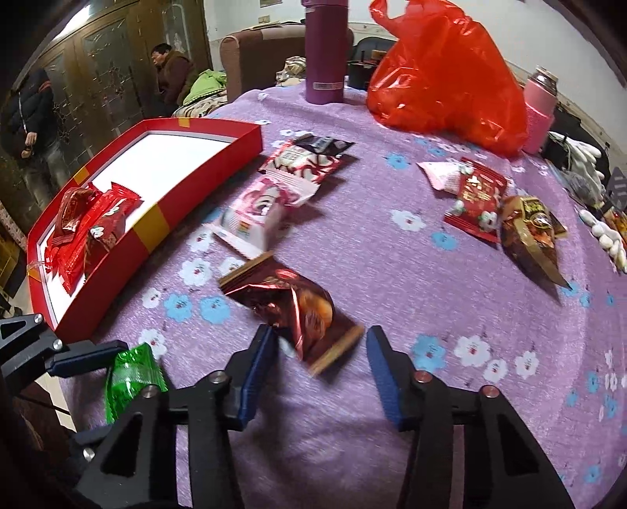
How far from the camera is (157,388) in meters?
0.065

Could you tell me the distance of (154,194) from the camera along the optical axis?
7.36 inches

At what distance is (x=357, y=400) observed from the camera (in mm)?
108

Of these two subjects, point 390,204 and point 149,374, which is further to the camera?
point 390,204

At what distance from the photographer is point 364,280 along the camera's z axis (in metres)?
0.148

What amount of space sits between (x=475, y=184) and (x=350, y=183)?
113mm

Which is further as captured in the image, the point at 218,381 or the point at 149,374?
the point at 149,374

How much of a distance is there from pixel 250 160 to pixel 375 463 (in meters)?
0.257

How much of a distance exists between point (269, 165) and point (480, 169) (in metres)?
0.197

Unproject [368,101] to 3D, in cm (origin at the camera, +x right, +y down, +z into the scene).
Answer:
(7.3, -25.3, 29.4)

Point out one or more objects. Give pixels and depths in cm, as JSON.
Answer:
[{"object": "brown packet", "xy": [302, 313], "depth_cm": 11.1}]

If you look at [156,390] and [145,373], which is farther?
[145,373]

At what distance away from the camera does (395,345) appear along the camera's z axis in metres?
0.125

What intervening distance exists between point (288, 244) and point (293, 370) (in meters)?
0.084

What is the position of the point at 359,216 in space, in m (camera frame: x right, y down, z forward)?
(0.030, -0.041, 0.178)

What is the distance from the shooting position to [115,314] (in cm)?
12.6

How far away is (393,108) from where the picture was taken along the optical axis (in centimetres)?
25.2

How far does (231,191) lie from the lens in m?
0.194
